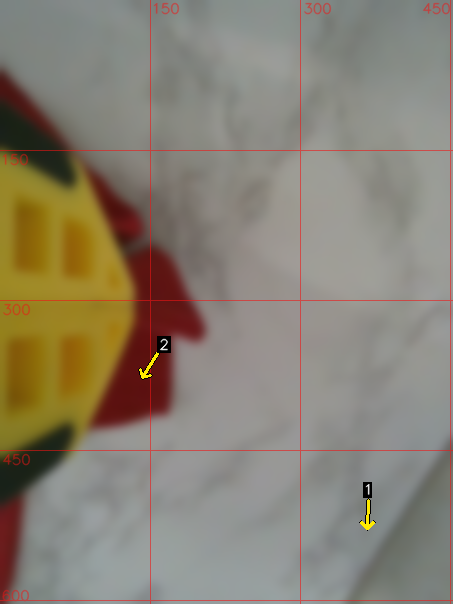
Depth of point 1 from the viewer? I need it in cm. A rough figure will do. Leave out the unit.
28
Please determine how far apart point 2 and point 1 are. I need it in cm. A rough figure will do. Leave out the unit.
22
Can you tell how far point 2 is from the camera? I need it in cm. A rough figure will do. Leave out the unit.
22
